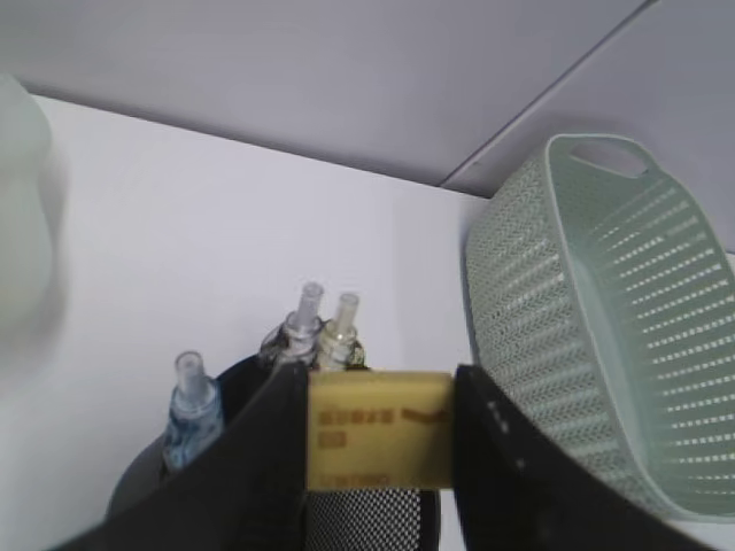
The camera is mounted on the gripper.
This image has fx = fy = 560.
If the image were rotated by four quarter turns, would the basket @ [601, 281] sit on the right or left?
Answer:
Right
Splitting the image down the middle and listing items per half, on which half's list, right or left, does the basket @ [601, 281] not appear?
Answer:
Left
